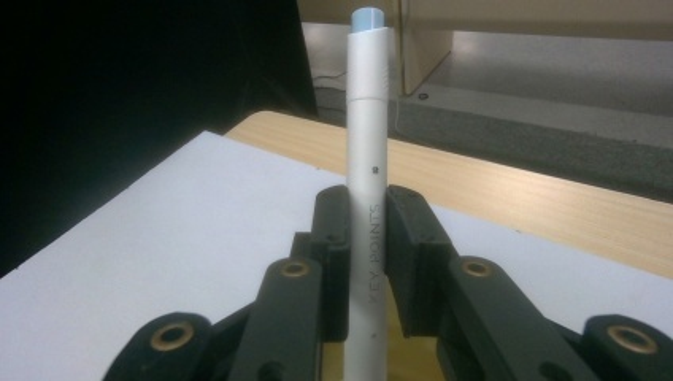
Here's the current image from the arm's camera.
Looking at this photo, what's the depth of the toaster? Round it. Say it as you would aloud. Toaster not visible
Find a white marker and give the pixel. (x=369, y=159)
